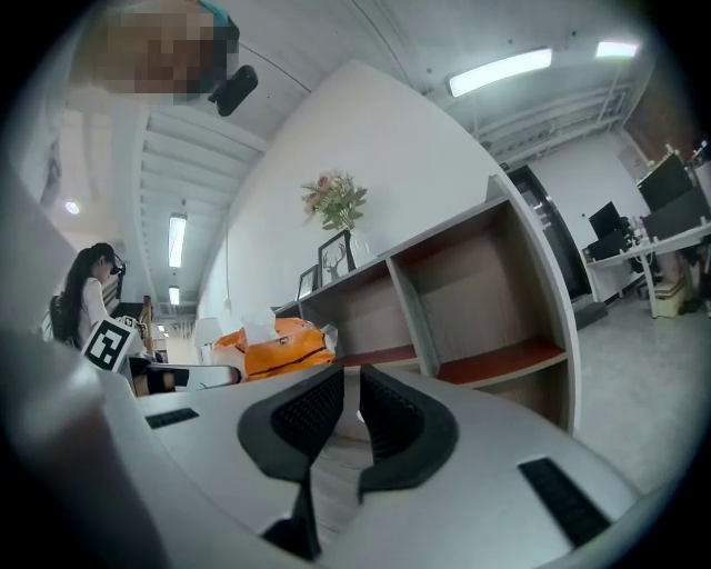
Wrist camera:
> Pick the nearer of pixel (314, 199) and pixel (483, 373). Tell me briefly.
Measured from the camera, the closer of pixel (314, 199) and pixel (483, 373) is pixel (483, 373).
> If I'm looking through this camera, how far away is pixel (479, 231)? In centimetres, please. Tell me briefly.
In this image, the depth of pixel (479, 231) is roughly 32.1 centimetres.
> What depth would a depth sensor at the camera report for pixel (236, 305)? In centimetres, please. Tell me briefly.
From the lens, pixel (236, 305) is about 128.0 centimetres away.
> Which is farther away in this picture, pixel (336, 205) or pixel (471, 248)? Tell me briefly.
Of the two, pixel (336, 205) and pixel (471, 248), the farther is pixel (336, 205).
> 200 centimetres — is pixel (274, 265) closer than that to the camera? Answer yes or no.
yes
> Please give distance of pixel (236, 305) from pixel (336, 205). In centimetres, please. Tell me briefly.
distance from pixel (236, 305) to pixel (336, 205) is roughly 136.4 centimetres
